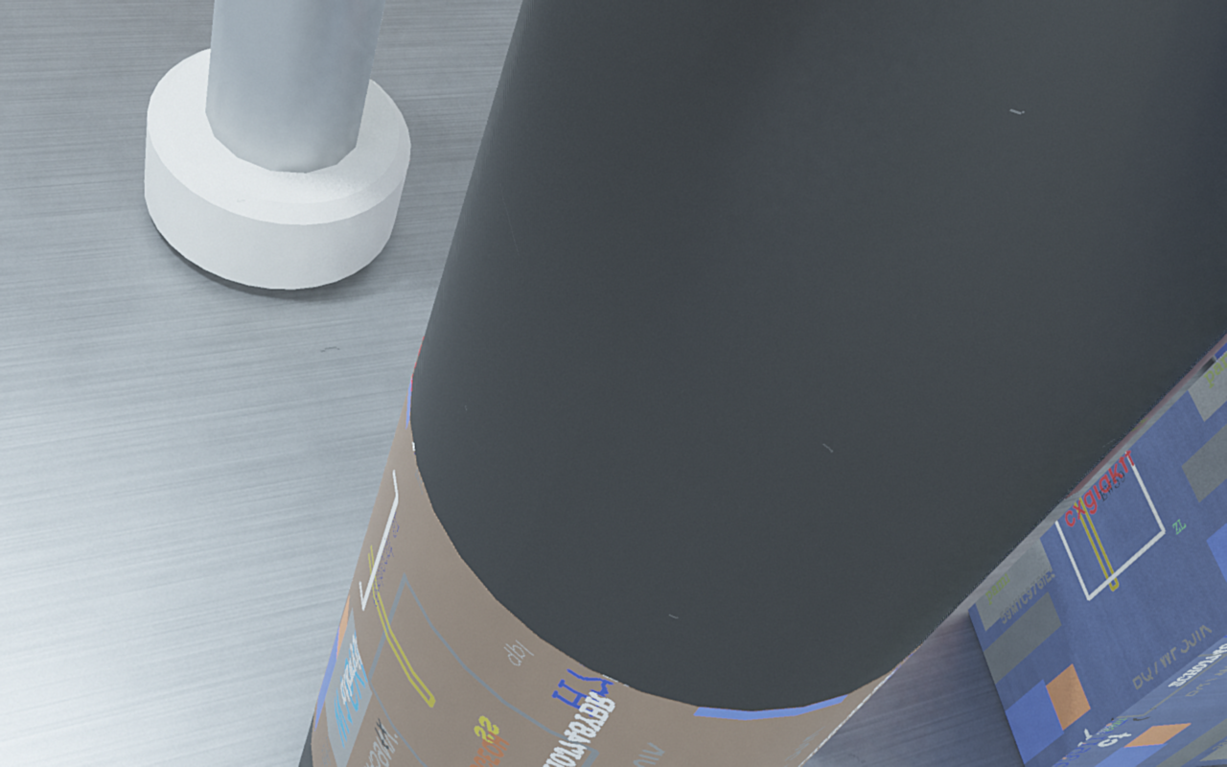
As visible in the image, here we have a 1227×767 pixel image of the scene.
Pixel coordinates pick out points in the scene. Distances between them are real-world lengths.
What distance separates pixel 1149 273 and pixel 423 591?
114 millimetres

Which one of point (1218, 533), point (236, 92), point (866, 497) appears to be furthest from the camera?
point (236, 92)

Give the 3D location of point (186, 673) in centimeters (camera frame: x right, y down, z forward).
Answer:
(-10.0, 6.8, 33.1)

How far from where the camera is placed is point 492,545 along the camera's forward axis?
18.2 centimetres

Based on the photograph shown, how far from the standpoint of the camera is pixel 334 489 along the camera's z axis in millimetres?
372

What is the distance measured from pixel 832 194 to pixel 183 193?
0.292 m

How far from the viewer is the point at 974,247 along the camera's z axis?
0.124 metres

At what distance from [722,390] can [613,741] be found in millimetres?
76

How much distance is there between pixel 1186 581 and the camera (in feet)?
1.067

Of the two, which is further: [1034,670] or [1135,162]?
[1034,670]

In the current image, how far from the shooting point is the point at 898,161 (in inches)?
4.81

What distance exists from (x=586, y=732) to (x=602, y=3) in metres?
0.105

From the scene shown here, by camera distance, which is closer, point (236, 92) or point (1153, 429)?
point (1153, 429)

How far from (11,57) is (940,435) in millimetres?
377

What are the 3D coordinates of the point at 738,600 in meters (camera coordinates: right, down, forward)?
(0.015, 0.025, 0.166)

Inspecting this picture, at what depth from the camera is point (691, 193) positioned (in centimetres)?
12.9

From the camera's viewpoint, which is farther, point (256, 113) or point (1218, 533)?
point (256, 113)

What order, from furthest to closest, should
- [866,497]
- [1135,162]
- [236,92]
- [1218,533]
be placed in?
[236,92]
[1218,533]
[866,497]
[1135,162]

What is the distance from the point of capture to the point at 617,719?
19.2 centimetres

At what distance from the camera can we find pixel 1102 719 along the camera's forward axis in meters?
0.352

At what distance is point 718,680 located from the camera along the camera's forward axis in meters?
0.181

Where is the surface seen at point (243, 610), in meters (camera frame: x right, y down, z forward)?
(-0.090, 0.055, 0.344)

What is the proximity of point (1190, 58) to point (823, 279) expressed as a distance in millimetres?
36
